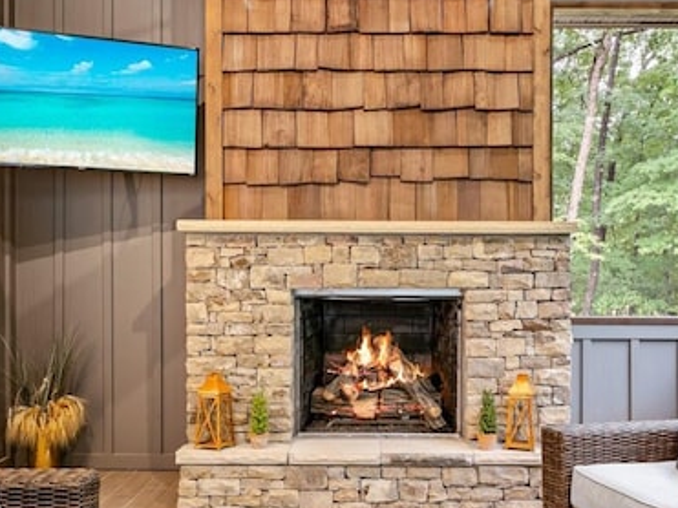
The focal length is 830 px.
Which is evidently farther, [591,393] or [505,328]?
[591,393]

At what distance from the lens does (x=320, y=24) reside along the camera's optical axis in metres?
4.51

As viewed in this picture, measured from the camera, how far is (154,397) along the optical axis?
5014mm

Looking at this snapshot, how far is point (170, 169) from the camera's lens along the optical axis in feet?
15.3

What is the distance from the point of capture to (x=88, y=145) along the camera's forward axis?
451 cm

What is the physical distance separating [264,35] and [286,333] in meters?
1.61

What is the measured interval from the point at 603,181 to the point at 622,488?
2.67 m

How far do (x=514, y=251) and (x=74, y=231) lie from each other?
2.60 m

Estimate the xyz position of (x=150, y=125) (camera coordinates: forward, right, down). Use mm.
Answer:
(4590, -1024, -702)

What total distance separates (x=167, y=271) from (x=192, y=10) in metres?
1.56

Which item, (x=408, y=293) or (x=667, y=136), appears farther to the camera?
(x=667, y=136)

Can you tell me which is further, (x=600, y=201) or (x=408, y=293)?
(x=600, y=201)

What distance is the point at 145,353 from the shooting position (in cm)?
501

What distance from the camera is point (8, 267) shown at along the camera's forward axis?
4.98 m

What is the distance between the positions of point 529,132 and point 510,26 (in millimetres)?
578

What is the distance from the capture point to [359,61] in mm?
4510

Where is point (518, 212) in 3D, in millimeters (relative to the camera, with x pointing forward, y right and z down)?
(4456, 968, -222)

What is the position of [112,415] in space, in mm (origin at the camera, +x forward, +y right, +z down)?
(5018, -1357, 971)

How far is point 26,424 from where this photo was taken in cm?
457

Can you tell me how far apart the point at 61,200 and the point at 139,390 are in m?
1.23

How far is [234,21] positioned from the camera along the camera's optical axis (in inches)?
178
